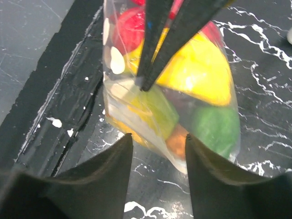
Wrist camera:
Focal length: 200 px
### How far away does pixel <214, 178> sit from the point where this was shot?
7.0 cm

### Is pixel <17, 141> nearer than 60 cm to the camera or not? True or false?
true

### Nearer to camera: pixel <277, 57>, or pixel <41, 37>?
pixel <277, 57>

